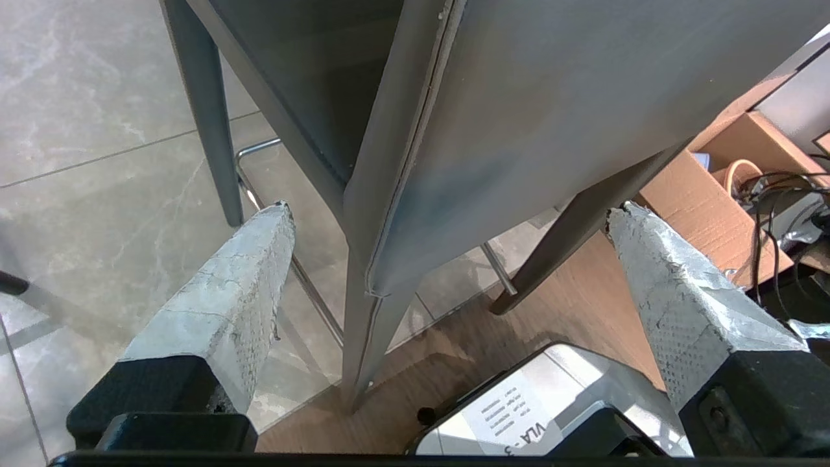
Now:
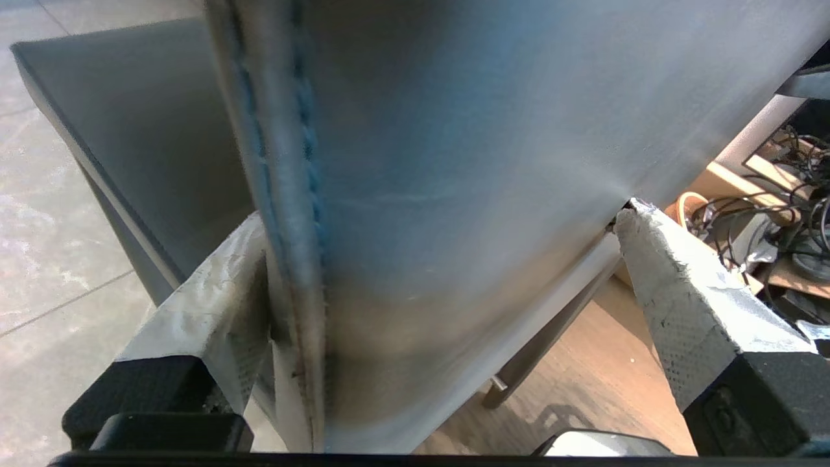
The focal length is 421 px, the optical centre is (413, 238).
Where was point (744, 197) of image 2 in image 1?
[803, 175]
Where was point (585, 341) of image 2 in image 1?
[598, 285]
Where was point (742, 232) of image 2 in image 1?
[788, 209]
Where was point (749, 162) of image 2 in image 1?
[821, 140]
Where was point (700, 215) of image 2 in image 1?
[749, 187]
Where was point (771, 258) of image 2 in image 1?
[812, 239]
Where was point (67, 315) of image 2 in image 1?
[125, 162]
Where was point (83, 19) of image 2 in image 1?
out of view
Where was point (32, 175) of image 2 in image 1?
[101, 26]
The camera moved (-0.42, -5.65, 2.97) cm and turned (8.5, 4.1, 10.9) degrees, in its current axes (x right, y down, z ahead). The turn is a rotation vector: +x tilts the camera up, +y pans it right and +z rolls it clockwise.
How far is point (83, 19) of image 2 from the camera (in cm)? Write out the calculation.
In image 1: out of view, so can't triangulate
Depth by eye ≈ 135.1 cm
